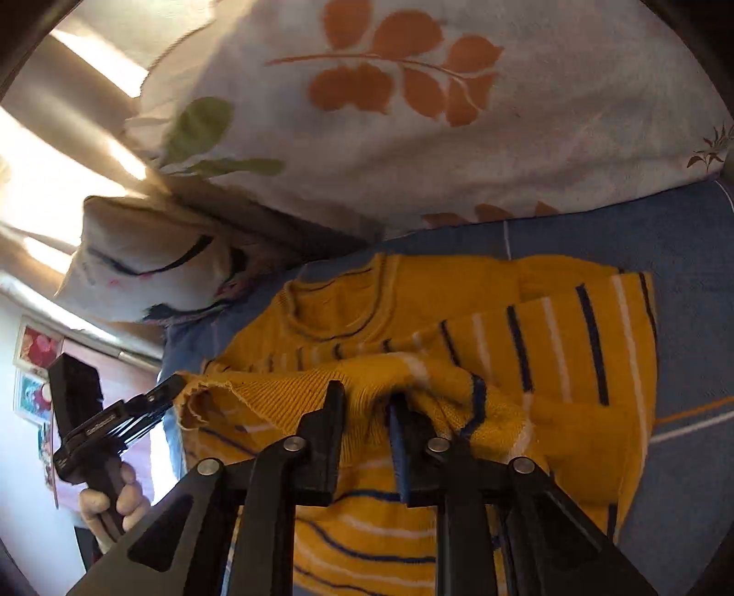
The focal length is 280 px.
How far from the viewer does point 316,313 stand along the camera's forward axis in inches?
10.05

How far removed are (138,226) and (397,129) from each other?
21.5 centimetres

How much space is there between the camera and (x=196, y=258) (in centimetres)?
24.9

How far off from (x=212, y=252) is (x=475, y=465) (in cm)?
29.7

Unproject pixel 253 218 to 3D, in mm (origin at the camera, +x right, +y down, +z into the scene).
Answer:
(-127, -114, 299)

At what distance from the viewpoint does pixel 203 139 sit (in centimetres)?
12.3

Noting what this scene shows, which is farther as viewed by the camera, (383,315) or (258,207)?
(258,207)

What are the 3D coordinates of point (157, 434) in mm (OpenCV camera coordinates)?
(-497, 288, 505)

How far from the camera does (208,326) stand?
0.409 m

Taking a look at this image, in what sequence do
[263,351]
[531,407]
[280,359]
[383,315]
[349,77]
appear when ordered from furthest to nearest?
[263,351]
[280,359]
[383,315]
[531,407]
[349,77]

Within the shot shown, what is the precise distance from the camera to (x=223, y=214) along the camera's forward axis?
0.274 metres

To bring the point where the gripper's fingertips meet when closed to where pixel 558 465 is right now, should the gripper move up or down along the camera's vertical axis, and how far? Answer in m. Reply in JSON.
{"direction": "down", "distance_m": 0.038}

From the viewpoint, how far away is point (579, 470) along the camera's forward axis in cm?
9.5

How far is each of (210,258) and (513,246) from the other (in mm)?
284

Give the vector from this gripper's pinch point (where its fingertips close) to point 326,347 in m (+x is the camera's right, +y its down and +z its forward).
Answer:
(-0.029, -0.012, 0.084)

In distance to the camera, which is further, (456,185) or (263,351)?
(263,351)

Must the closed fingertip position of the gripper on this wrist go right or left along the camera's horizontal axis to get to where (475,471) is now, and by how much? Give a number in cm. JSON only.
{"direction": "right", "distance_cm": 2.9}

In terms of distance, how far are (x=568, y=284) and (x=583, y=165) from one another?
0.072 m

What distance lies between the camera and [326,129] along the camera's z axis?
0.387 ft

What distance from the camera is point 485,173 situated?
0.138 meters

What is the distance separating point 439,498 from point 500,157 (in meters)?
0.156

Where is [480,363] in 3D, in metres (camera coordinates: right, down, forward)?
(0.062, 0.025, 0.138)

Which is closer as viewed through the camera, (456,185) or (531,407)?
(531,407)

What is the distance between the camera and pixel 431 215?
0.202 m

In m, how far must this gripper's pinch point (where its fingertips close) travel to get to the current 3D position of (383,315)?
0.082

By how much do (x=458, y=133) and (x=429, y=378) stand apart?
0.374 ft

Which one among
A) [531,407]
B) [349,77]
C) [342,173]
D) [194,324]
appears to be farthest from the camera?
[194,324]
